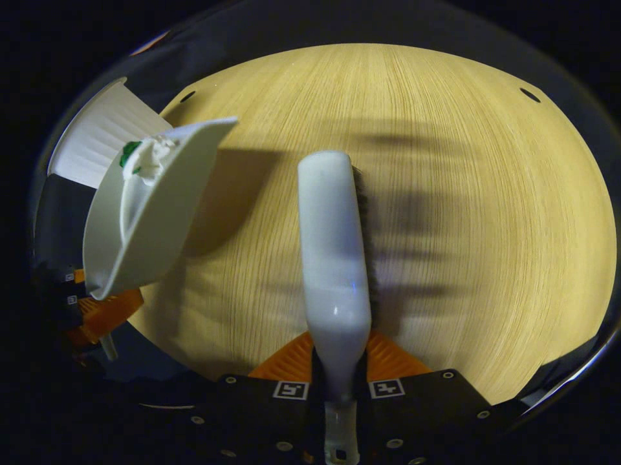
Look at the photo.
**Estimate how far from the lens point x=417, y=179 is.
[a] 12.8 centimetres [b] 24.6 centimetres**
a

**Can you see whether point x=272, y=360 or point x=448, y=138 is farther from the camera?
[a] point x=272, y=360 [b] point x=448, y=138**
b

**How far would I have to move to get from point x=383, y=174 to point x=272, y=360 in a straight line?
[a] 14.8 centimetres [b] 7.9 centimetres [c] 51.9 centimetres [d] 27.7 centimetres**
a

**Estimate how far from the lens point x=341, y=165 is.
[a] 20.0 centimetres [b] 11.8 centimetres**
b

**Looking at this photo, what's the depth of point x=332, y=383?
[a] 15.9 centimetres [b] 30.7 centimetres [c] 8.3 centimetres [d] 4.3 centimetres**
c

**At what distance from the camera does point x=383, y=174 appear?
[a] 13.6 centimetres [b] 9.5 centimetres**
a

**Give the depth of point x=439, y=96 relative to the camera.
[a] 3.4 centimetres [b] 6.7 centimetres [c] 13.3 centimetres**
c

